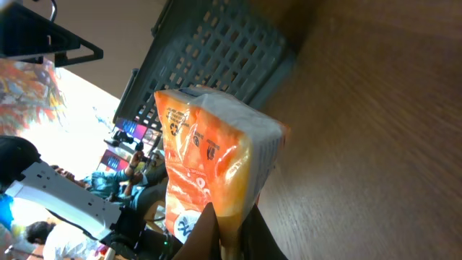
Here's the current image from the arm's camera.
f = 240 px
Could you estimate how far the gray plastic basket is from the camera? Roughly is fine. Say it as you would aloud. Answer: Forty-nine centimetres
